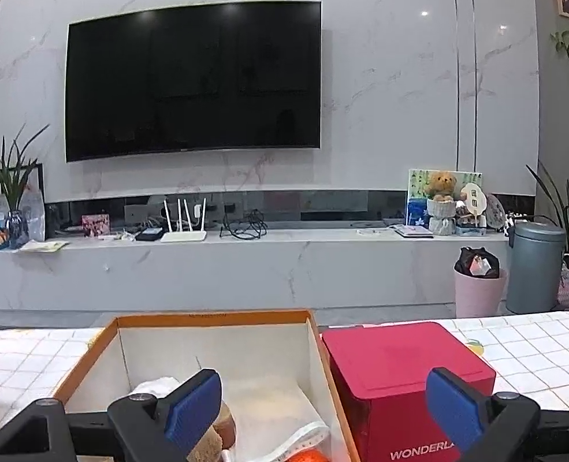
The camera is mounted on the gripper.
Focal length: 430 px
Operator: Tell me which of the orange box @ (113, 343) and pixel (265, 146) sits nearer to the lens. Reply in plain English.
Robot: In the depth comparison of the orange box @ (113, 343) and pixel (265, 146), the closer one is the orange box @ (113, 343).
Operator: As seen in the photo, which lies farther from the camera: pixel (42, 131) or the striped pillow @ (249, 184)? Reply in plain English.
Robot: I can't see the striped pillow here.
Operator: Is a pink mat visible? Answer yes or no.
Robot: No.
